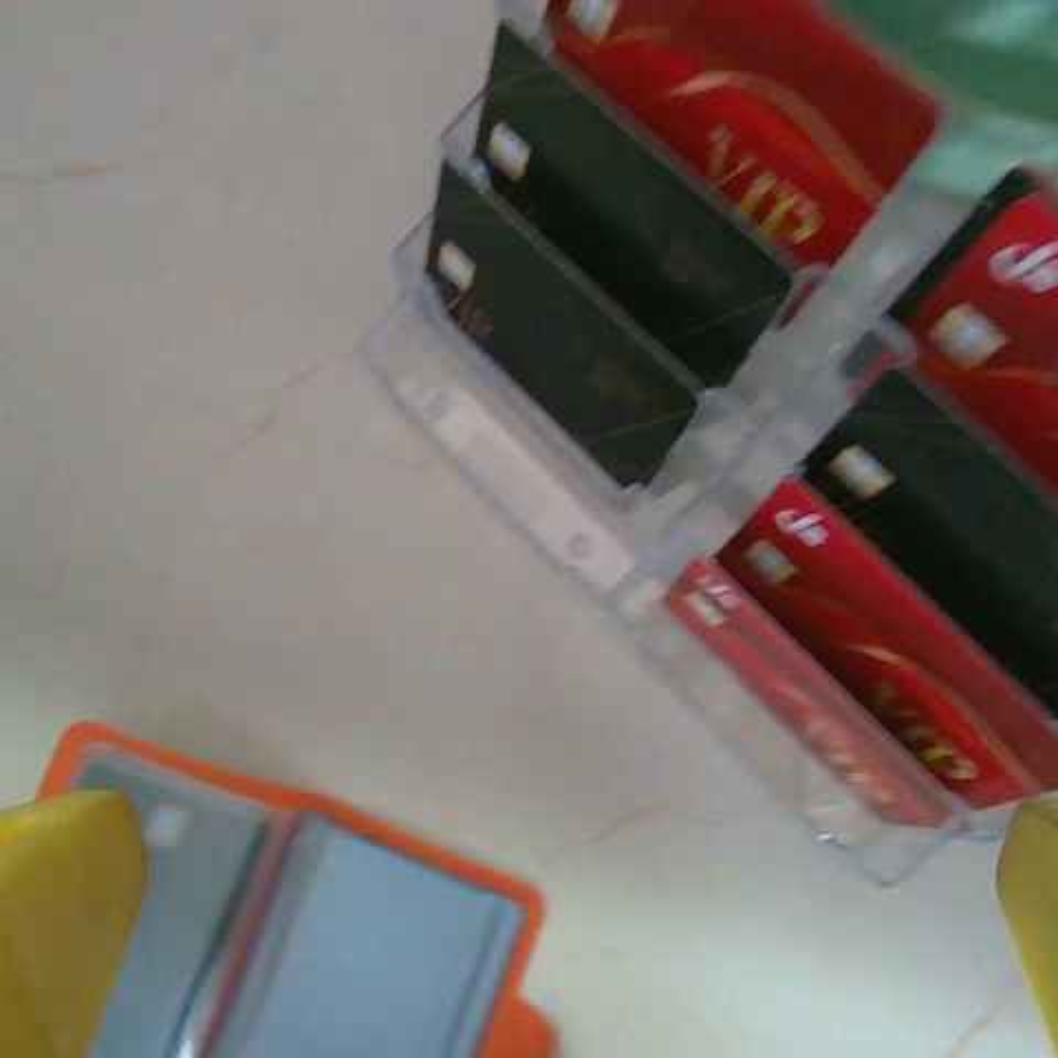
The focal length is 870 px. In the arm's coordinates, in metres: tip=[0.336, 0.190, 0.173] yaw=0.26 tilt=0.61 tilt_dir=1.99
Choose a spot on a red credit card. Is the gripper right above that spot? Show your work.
Red credit card: at (708, 605)
Spot straight below the gripper: (628, 722)
Offset right in the picture ≈ 0.022 m
Offset up in the picture ≈ 0.032 m
Picture right, in the arm's axes = (cos(yaw), sin(yaw)) = (cos(0.26), sin(0.26)) = (0.966, 0.257)
Picture up, in the arm's axes = (-sin(yaw), cos(yaw)) = (-0.257, 0.966)
Move = offset right × picture right + offset up × picture up = 0.022 × (0.966, 0.257) + 0.032 × (-0.257, 0.966) = (0.013, 0.037) m
Goal = tip + move = (0.336, 0.190) + (0.013, 0.037) = (0.349, 0.227) m
Length of the move = √(0.013² + 0.037²) = 0.039 m
Lined up (within 0.02 m)? 0.039 ≥ 0.02, so no
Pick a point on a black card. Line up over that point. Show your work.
Black card: at (992, 545)
Spot straight below the gripper: (628, 722)
Offset right in the picture ≈ 0.074 m
Offset up in the picture ≈ 0.041 m
Picture right, in the arm's axes = (cos(yaw), sin(yaw)) = (cos(0.26), sin(0.26)) = (0.966, 0.257)
Picture up, in the arm's axes = (-sin(yaw), cos(yaw)) = (-0.257, 0.966)
Move = offset right × picture right + offset up × picture up = 0.074 × (0.966, 0.257) + 0.041 × (-0.257, 0.966) = (0.061, 0.059) m
Goal = tip + move = (0.336, 0.190) + (0.061, 0.059) = (0.397, 0.249) m
Length of the move = √(0.061² + 0.059²) = 0.085 m
Lined up to begin with (within 0.02 m)? 0.085 ≥ 0.02, so no
